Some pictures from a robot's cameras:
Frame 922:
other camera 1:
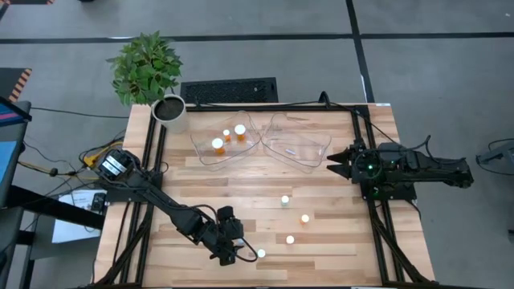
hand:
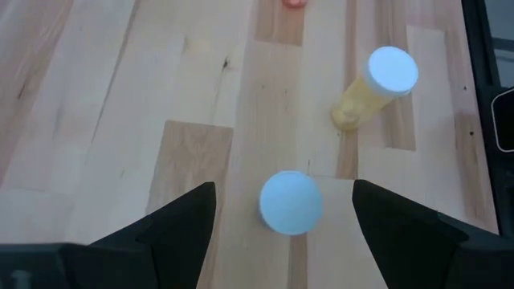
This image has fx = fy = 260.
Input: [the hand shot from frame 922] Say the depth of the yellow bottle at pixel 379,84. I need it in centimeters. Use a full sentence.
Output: The distance from the camera to the yellow bottle at pixel 379,84 is 13.2 cm.
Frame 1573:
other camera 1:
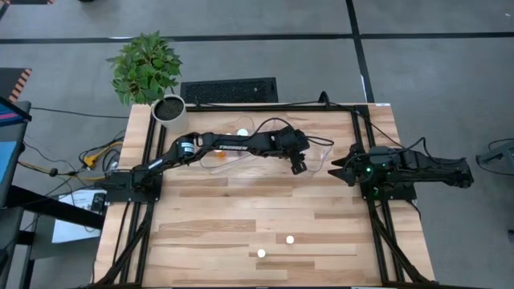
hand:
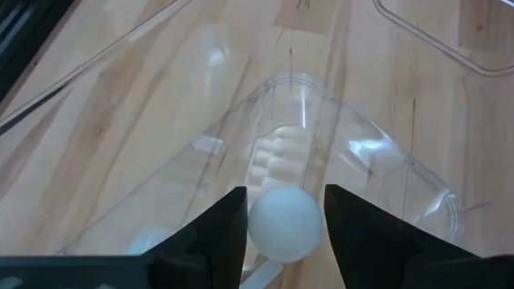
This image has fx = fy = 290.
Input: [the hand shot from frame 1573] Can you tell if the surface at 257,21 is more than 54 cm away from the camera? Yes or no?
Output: No.
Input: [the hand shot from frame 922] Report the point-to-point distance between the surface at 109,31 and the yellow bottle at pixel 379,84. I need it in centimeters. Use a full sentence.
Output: Taking depth into account, the surface at 109,31 and the yellow bottle at pixel 379,84 are 19.4 cm apart.
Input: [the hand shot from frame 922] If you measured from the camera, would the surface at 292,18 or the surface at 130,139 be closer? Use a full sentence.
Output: Measured from the camera, the closer of the surface at 292,18 and the surface at 130,139 is the surface at 130,139.
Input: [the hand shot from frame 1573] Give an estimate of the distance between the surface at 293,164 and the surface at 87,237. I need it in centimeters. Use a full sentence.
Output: The actual distance between the surface at 293,164 and the surface at 87,237 is close to 13.1 cm.
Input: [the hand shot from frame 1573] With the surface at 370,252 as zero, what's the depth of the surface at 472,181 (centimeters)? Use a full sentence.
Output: The depth gap between the surface at 370,252 and the farther surface at 472,181 is 9.3 cm.
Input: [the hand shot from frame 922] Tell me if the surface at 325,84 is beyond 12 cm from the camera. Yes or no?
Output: Yes.
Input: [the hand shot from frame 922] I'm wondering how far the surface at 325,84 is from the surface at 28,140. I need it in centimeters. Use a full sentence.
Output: Measured point to point, the surface at 28,140 and the surface at 325,84 are 20.9 cm apart.
